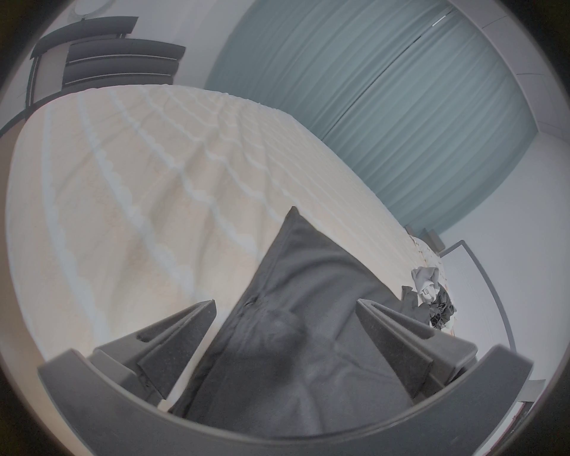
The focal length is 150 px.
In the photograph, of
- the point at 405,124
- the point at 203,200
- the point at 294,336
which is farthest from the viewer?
the point at 405,124

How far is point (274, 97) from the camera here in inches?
52.89

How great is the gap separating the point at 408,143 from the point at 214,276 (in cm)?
180.5

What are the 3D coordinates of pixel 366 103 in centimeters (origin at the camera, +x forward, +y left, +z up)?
(108.0, -75.9, 115.9)

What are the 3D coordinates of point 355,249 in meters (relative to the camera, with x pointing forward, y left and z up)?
(0.337, -0.165, -0.048)

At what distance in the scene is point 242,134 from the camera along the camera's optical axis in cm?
34.7

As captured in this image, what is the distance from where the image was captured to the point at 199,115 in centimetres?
28.3

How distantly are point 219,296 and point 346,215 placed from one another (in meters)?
0.394

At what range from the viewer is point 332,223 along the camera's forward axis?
336mm

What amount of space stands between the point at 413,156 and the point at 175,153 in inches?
71.36

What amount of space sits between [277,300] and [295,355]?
6.0 cm

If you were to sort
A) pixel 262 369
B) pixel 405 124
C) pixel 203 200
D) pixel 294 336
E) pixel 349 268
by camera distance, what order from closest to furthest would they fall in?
pixel 262 369
pixel 294 336
pixel 203 200
pixel 349 268
pixel 405 124

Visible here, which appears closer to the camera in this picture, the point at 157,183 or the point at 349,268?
the point at 157,183

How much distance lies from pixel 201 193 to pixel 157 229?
0.071m

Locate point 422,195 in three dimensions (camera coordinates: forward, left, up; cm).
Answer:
(128.3, -148.0, 35.4)

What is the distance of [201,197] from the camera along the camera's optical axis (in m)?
0.170

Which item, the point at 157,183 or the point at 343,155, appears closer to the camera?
the point at 157,183

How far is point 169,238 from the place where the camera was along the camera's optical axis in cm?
12.3

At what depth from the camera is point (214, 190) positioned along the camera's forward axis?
0.606 feet

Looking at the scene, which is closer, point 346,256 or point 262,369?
point 262,369

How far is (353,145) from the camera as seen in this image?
4.340ft

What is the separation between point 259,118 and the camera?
0.527 m

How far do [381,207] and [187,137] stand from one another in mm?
1131
